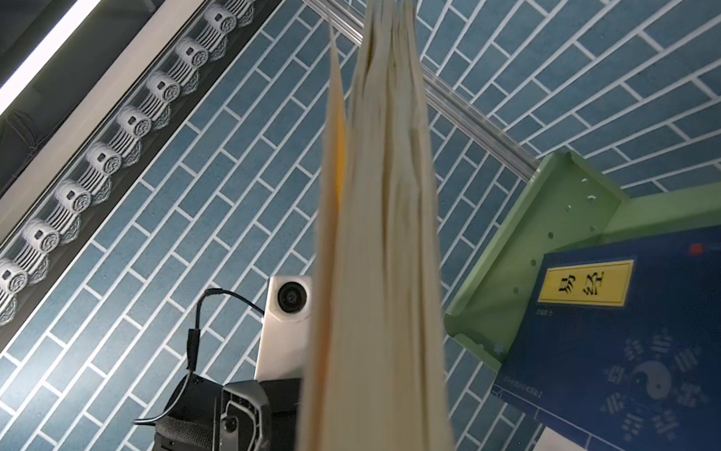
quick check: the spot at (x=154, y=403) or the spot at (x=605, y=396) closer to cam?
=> The spot at (x=605, y=396)
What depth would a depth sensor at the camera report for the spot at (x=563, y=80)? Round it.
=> Approx. 0.56 m
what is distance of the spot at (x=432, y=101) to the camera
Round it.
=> Approx. 0.73 m
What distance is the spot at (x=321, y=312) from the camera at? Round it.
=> Approx. 0.07 m
